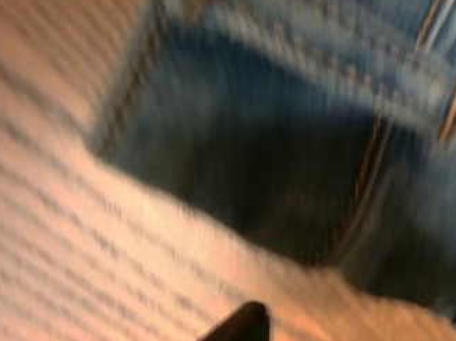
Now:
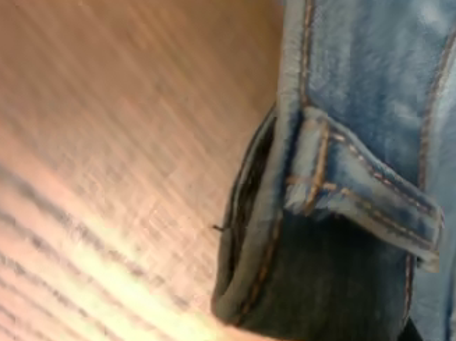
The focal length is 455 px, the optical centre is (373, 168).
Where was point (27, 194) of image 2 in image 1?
out of view
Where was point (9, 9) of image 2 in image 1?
out of view
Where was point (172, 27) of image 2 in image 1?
out of view
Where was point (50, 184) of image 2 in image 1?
[22, 59]
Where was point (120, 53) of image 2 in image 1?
out of view
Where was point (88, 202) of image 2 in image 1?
[70, 84]
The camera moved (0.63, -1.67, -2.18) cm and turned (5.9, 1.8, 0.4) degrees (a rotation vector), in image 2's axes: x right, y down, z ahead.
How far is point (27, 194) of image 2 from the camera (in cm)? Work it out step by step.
Same point in image 1: out of view, so can't triangulate
Estimated depth: about 11.5 cm
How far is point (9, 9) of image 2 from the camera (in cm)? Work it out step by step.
Same point in image 1: out of view, so can't triangulate
Estimated depth: about 10.2 cm
